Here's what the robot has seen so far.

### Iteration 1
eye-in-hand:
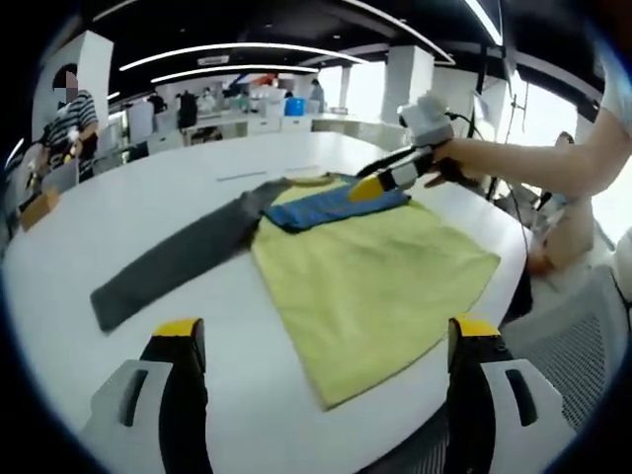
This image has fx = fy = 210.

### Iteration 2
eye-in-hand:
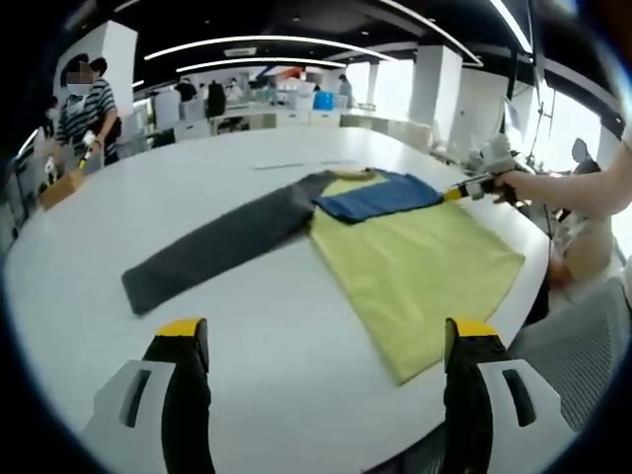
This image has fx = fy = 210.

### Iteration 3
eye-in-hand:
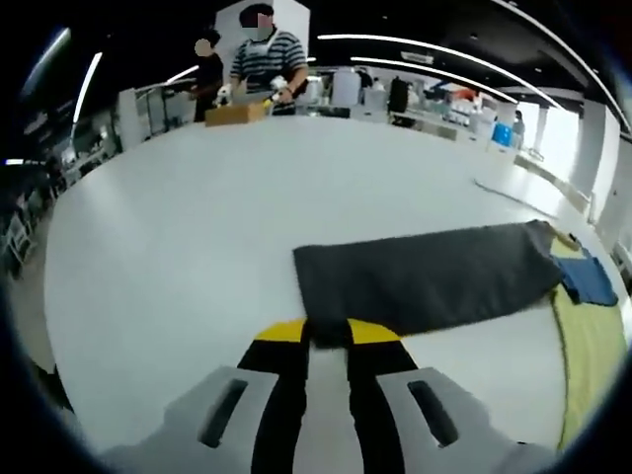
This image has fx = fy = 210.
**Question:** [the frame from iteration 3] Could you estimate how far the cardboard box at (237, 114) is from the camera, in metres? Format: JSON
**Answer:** {"answer_m": 0.762}


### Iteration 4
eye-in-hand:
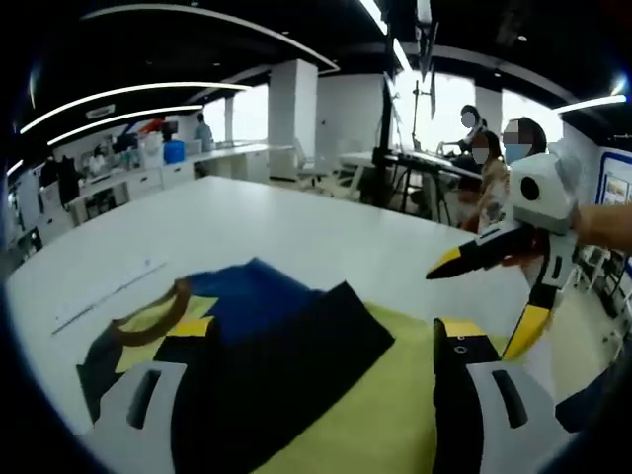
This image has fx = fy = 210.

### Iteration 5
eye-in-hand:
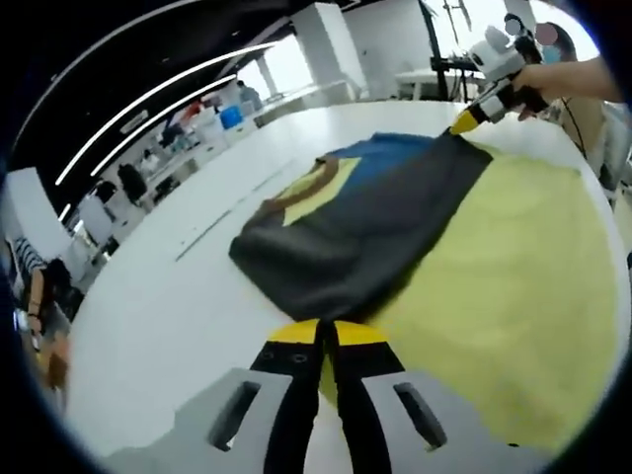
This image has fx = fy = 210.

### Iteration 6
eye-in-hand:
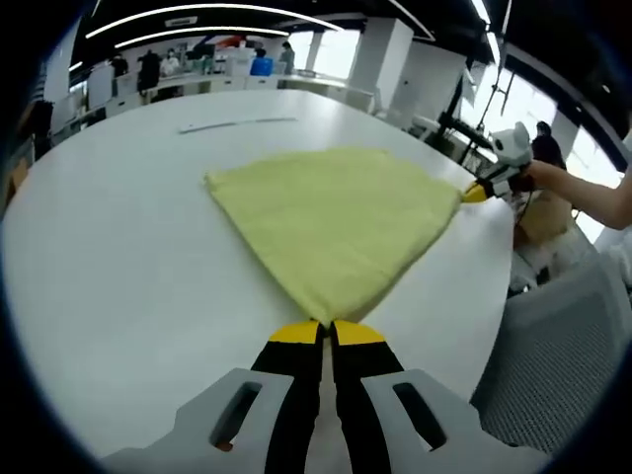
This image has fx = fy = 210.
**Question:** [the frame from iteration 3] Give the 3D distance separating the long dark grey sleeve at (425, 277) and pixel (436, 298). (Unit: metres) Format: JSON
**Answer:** {"answer_m": 0.020}

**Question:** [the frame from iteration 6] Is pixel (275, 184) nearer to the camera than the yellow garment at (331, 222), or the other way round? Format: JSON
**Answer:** {"answer": "yellow garment at (331, 222)"}

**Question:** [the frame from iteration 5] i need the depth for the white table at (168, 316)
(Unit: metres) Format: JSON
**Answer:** {"answer_m": 0.187}

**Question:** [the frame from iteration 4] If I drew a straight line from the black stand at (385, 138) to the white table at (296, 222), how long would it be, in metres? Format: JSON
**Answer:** {"answer_m": 0.453}

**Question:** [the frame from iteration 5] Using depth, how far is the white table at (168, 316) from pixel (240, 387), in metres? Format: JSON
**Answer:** {"answer_m": 0.218}

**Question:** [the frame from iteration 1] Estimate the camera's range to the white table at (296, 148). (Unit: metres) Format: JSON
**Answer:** {"answer_m": 0.746}

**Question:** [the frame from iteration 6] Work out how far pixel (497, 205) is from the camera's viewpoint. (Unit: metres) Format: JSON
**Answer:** {"answer_m": 0.416}

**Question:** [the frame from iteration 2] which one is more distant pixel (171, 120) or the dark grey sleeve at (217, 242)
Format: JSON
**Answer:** {"answer": "pixel (171, 120)"}

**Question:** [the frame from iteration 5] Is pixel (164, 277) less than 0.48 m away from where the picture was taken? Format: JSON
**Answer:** {"answer": true}

